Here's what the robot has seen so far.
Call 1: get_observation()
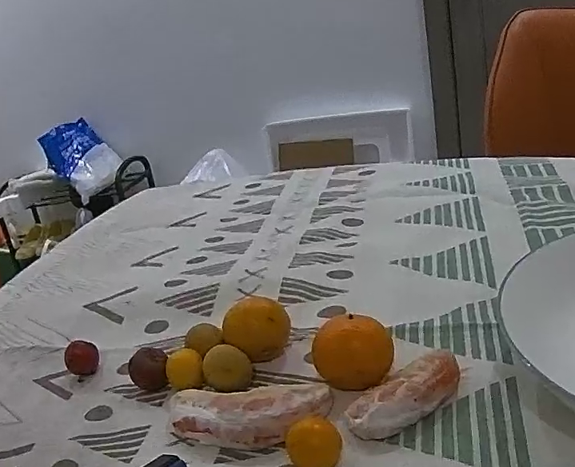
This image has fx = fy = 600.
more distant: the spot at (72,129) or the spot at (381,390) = spot at (72,129)
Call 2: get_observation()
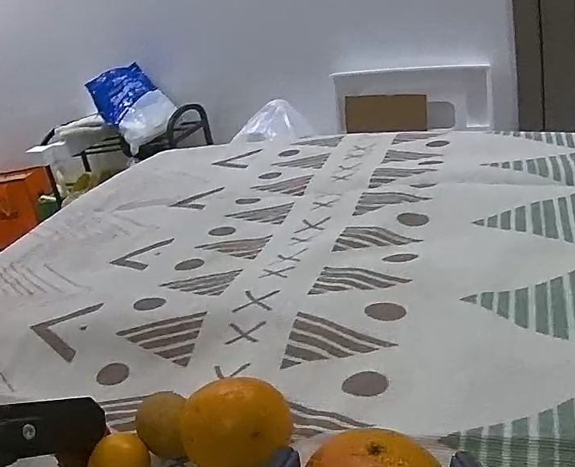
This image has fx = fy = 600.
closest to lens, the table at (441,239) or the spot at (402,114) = table at (441,239)
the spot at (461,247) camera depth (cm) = 30.8
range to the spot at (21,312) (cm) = 35.0
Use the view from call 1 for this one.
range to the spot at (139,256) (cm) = 54.0
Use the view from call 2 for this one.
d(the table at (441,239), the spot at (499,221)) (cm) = 3.9
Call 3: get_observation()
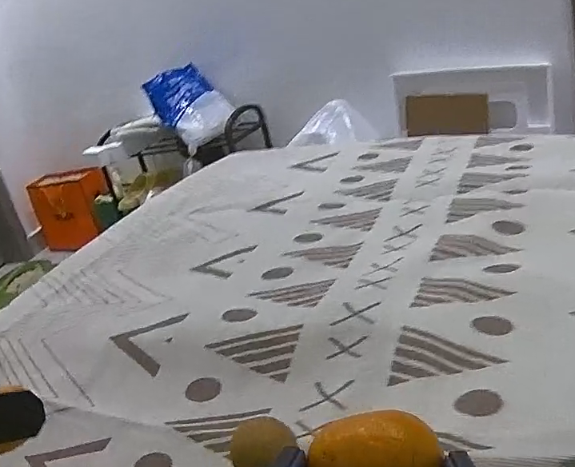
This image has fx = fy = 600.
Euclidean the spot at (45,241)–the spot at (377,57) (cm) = 182.8
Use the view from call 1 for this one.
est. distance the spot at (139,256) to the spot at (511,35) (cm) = 59.4
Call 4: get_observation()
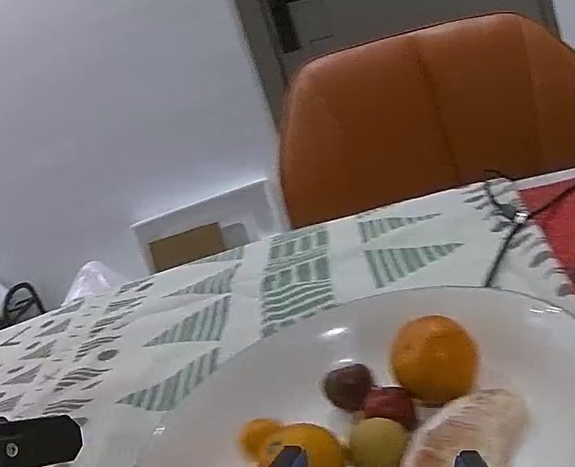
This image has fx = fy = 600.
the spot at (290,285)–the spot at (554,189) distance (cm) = 25.1
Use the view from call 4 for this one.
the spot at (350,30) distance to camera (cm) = 165.9
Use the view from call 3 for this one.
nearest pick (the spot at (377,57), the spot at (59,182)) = spot at (377,57)
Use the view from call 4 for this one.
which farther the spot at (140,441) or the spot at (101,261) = spot at (101,261)
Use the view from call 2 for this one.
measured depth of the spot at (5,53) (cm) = 222.7
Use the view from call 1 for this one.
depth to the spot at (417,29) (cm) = 169.7
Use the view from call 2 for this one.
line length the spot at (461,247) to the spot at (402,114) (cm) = 142.6
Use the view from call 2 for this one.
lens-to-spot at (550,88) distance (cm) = 151.0
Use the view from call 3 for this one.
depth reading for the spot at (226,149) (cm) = 198.0
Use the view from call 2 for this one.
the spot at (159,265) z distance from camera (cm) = 36.3
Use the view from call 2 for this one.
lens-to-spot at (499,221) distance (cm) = 32.8
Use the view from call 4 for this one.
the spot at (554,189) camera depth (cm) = 49.7
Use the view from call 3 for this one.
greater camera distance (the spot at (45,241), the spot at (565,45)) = spot at (45,241)
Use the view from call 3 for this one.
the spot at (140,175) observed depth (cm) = 218.9
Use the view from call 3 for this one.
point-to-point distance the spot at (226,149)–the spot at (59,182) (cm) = 87.8
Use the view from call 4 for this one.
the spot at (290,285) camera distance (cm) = 46.4
